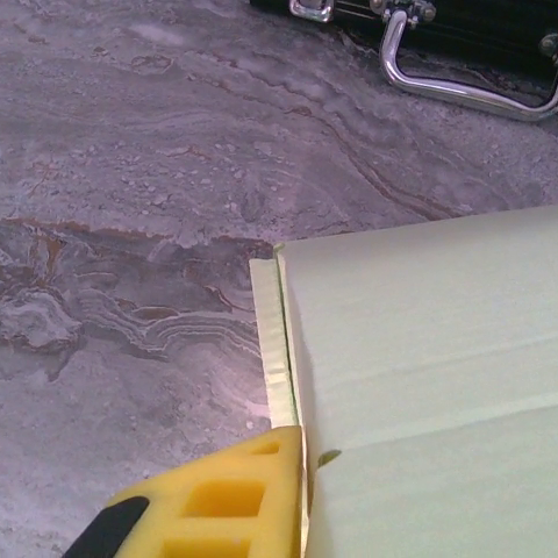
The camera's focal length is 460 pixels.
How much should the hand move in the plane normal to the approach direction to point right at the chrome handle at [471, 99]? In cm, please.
8.9cm to the right, then 5.4cm up
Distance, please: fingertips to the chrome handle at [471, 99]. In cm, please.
22.4cm
